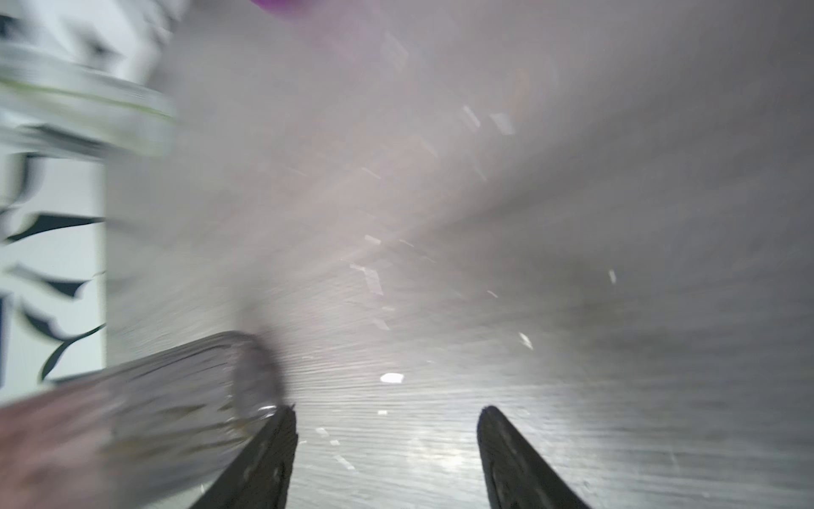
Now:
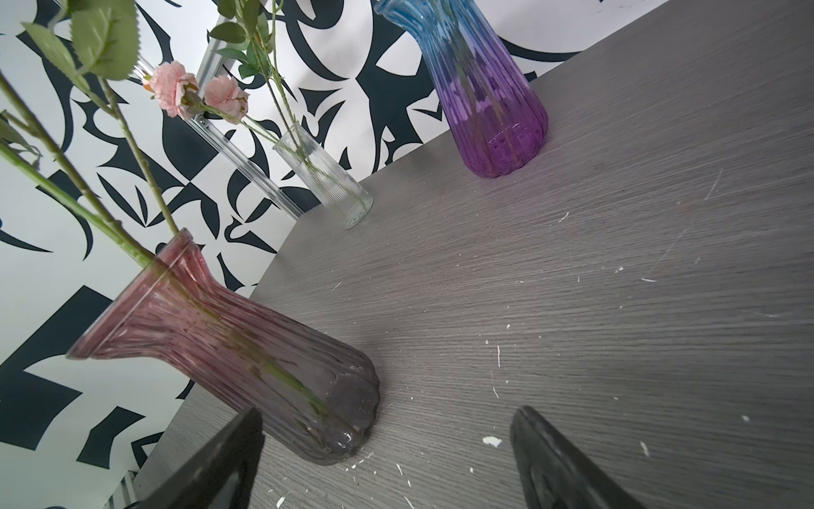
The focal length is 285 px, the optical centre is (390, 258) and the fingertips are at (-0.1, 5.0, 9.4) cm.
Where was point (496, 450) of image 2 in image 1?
[399, 386]
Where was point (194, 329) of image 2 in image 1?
out of view
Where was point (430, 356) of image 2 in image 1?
[305, 303]
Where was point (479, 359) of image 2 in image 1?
[352, 290]
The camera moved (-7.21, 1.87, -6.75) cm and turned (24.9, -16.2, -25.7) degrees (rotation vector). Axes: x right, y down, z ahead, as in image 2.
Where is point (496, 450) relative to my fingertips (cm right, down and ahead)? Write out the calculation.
Same point in image 1: (399, 386)
Lens distortion: small
Without the rotation = (399, 386) rotated by (-24.9, 16.2, 25.7) degrees = (383, 596)
Shift in y = 596 - 450 = 146 px
Pixels from centre = 596 - 258 = 338 px
Depth = (focal length · move down - pixels from centre · move ahead) / shift = (285 · 1.87 - 338 · (-6.75)) / 146 = (532.95 - (-2281.5)) / 146 = 2814.45 / 146 = 19.3 cm
Right of the camera ≈ 7.2 cm
Down from the camera ≈ 12.2 cm
From the fingertips = (right, down, depth) - fingertips = (7.2, 12.2, 19.3) - (-0.1, 5.0, 9.4) = (7.3, 7.2, 9.9) cm
Between the fingers? no
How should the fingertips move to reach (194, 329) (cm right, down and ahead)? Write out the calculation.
Same point in image 1: out of view, so can't triangulate
Estimated depth ≈ 19.3 cm
Right of the camera ≈ -13.2 cm
Down from the camera ≈ 4.5 cm
From the fingertips = (right, down, depth) - fingertips = (-13.2, 4.5, 19.3) - (-0.1, 5.0, 9.4) = (-13.1, -0.5, 9.9) cm
Between the fingers? no
